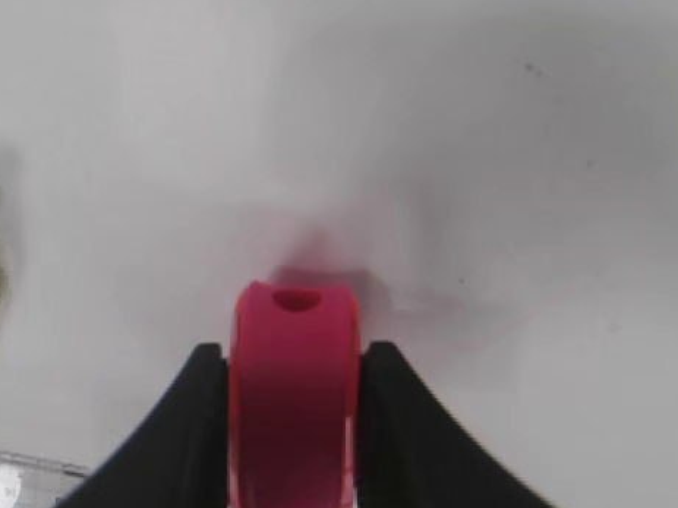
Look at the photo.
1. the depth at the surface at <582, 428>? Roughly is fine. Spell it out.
one hundred forty-five millimetres
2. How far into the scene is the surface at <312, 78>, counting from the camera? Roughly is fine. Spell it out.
one hundred fourteen millimetres
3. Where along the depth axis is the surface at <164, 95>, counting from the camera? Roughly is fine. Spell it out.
one hundred sixteen millimetres
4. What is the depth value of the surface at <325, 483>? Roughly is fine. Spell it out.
one hundred six millimetres
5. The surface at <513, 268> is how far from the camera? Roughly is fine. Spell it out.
one hundred twenty-nine millimetres
